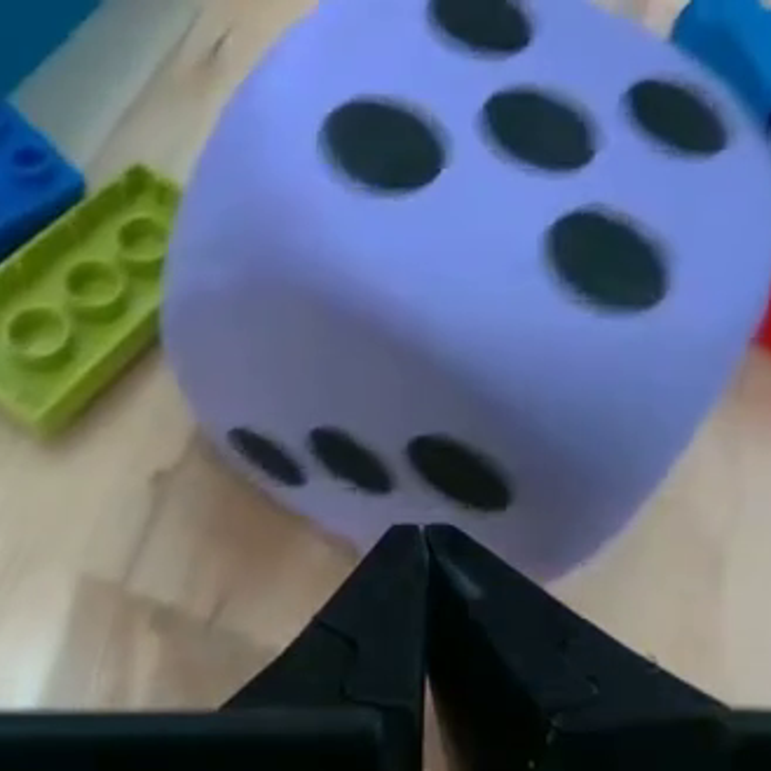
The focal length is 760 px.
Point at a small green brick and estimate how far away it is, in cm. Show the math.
Position in the image: (45, 329)
Opposite edges: (31, 242), (127, 363)
Apparent size = sqrt((127 - 31)^2 + (363 - 242)^2) = 154 px
Real size ≈ 3.4 cm
Depth = focal length * real size / apparent size = 760 * 3.4 / 154 = 16.8 cm
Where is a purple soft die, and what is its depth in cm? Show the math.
Position in the image: (479, 247)
Opposite edges: (212, 141), (717, 393)
Apparent size = sqrt((717 - 212)^2 + (393 - 141)^2) = 564 px
Real size ≈ 7.6 cm
Depth = focal length * real size / apparent size = 760 * 7.6 / 564 = 10.2 cm
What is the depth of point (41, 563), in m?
0.145
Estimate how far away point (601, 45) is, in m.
0.117
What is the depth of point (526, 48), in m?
0.113
